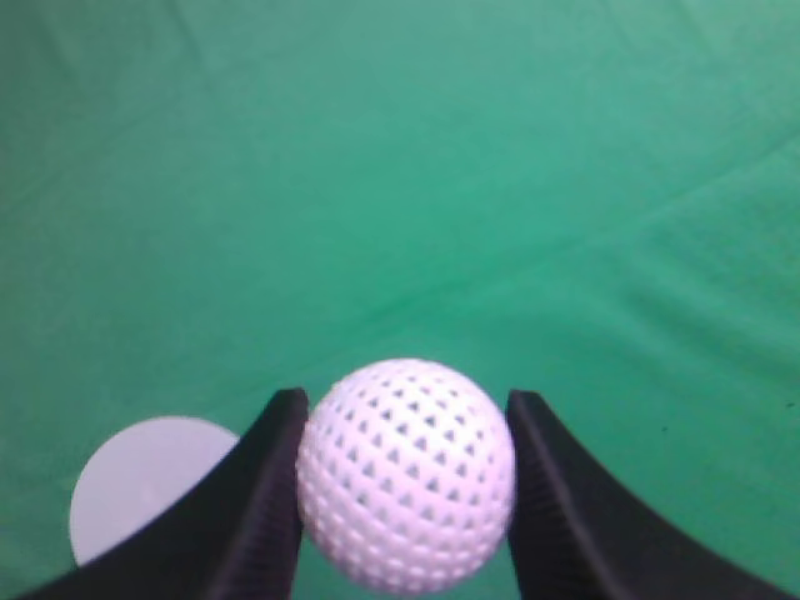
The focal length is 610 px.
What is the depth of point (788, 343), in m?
0.273
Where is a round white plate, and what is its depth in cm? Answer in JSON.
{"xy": [141, 485], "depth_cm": 33.7}
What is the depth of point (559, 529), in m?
0.080
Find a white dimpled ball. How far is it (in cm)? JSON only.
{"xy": [408, 480], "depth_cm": 9.2}
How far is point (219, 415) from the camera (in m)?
0.336
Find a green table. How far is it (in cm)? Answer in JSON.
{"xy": [438, 188], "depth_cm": 30.9}
